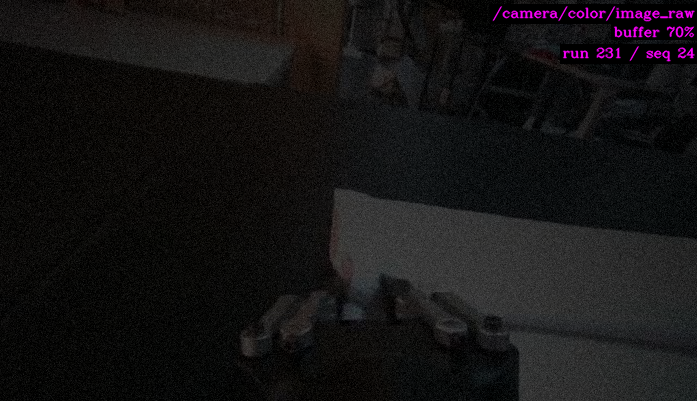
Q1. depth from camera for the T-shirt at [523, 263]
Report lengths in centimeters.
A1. 28.2 cm

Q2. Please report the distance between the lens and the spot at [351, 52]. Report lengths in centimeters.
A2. 581.7 cm

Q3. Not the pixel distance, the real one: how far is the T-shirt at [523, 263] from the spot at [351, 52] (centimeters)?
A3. 607.8 cm

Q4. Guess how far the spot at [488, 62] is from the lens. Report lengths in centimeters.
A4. 213.5 cm

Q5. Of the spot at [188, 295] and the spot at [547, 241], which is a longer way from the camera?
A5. the spot at [547, 241]

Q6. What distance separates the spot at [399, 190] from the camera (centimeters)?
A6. 37.4 cm

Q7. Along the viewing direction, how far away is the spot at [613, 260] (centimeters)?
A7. 30.3 cm

